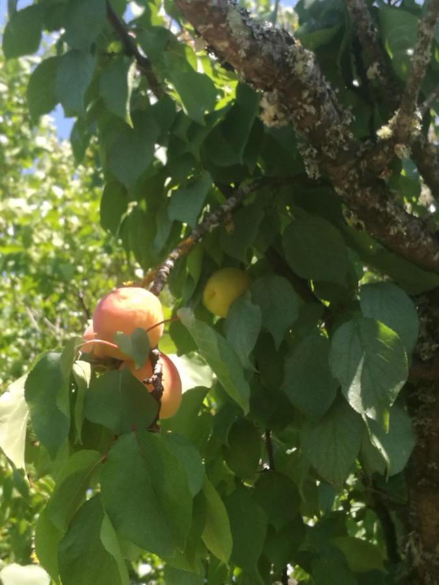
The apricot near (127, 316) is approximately 0.044 m in width.
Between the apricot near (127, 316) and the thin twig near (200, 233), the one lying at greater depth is the thin twig.
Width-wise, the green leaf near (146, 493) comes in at 0.049 m.
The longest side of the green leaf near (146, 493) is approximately 0.072 m.
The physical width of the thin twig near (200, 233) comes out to 0.008 m.
